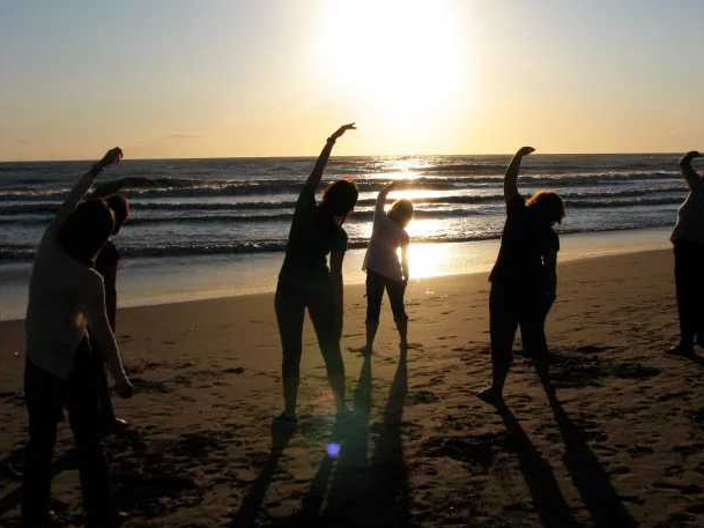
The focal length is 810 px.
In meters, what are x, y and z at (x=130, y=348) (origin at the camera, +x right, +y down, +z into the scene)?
(-2.22, 0.85, 8.12)

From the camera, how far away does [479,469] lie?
175 inches

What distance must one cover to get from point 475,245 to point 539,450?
1443 cm

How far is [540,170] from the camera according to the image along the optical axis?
6599 cm

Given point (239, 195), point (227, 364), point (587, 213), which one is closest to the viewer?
point (227, 364)

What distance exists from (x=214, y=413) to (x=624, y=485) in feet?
9.37

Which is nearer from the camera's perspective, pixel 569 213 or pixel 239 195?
pixel 569 213

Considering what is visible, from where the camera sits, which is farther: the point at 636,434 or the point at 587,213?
the point at 587,213

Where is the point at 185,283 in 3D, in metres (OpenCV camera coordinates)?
(-2.75, 0.32, 13.37)

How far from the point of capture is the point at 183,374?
692cm

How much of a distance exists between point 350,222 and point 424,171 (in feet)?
121

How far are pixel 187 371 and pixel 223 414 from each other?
148 centimetres

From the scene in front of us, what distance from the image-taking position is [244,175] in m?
62.6

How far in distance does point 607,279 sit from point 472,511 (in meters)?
8.88

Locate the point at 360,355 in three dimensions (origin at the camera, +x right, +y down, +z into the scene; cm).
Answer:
(8, 85, 746)

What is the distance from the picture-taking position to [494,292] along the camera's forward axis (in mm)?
5639

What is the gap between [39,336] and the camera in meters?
3.64

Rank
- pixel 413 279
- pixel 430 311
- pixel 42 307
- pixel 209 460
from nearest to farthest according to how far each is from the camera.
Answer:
pixel 42 307, pixel 209 460, pixel 430 311, pixel 413 279

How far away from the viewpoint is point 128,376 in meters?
6.87

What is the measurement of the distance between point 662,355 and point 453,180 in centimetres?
3964

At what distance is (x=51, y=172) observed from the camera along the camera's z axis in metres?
66.1

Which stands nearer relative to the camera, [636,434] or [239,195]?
[636,434]

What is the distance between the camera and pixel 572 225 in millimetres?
23529
